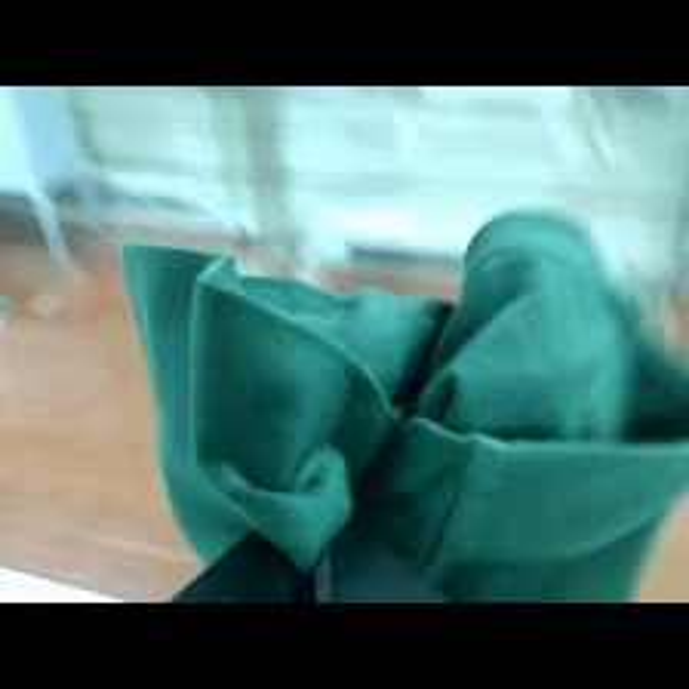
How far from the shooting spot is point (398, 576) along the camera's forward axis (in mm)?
144
